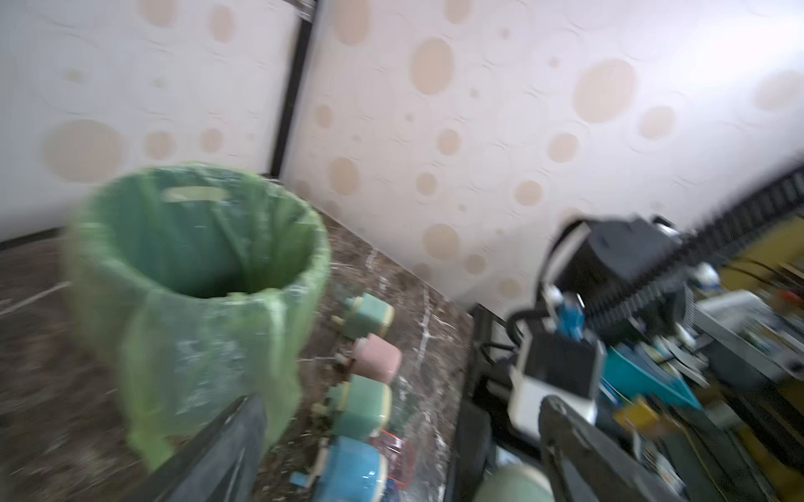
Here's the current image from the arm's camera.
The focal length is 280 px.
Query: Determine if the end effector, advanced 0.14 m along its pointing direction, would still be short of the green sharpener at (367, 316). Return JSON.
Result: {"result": true}
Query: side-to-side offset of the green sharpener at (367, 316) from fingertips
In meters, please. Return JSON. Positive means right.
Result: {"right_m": -0.057}
